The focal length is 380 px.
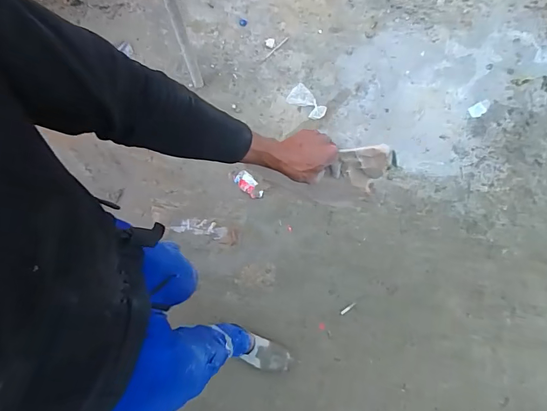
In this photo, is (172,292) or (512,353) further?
(512,353)

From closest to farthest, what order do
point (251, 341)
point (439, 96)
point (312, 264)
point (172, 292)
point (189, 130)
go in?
1. point (189, 130)
2. point (172, 292)
3. point (251, 341)
4. point (312, 264)
5. point (439, 96)

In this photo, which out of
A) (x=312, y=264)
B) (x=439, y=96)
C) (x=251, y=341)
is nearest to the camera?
(x=251, y=341)

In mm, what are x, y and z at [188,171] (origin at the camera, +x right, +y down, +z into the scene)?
(-386, -152, 1732)

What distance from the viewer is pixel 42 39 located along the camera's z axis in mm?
295

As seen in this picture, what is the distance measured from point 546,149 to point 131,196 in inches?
74.51

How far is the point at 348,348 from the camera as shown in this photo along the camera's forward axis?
56.06 inches

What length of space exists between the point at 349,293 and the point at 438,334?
371mm

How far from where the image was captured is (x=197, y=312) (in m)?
1.48

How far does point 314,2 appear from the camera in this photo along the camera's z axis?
201.1 cm

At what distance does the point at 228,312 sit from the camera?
58.28 inches

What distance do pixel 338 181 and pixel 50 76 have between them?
0.55 meters

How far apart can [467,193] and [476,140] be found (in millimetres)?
284

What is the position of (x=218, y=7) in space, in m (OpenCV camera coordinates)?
(-0.293, -1.055, 2.036)

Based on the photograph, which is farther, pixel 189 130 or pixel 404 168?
pixel 404 168

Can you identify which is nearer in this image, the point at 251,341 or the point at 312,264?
the point at 251,341

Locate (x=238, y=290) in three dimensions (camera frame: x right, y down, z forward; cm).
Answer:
(-13.9, 34.0, 152.3)

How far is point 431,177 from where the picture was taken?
167.5cm

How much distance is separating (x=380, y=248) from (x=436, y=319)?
1.127 ft

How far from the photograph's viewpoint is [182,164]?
174.4 centimetres

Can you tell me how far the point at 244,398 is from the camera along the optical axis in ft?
4.53

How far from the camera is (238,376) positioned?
1.41 m

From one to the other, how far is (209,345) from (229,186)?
88.1cm
